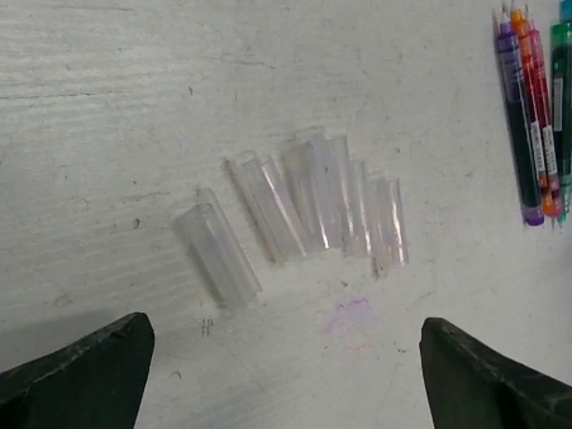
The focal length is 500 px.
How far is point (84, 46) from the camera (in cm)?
13.8
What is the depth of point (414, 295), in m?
0.25
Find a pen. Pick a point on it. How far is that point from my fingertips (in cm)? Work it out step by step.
Where the fingertips would meet: at (283, 327), depth ≈ 14.9 cm
Pen: at (506, 39), depth ≈ 24.6 cm
Ahead = object depth − fingertip depth = 24.6 − 14.9 = 9.7 cm
Right of the fingertips ≈ 10.8 cm
Down from the fingertips ≈ -13.2 cm
Straight-line distance = √(ahead² + right² + down²) = √(9.7² + 10.8² + (-13.2)²) = 19.6 cm
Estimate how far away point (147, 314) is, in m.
0.16
